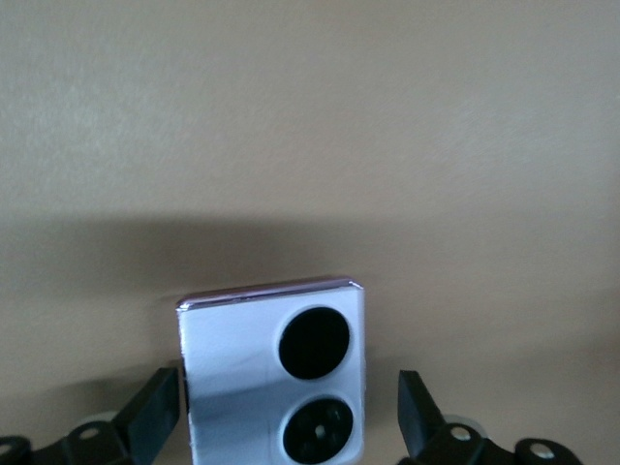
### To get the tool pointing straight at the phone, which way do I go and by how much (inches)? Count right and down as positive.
[-0.2, -0.6]

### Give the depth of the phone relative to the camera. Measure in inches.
5.7

